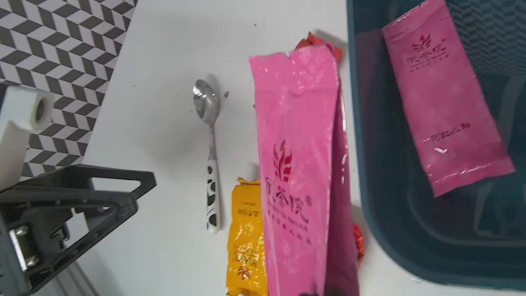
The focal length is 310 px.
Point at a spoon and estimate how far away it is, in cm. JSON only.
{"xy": [205, 96], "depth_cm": 39.4}
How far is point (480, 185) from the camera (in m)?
0.218
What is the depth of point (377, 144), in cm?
21.7
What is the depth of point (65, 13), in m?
0.574
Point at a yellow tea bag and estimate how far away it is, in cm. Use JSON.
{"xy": [245, 278], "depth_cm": 28.6}
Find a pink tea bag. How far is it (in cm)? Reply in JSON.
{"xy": [462, 150], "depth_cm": 21.2}
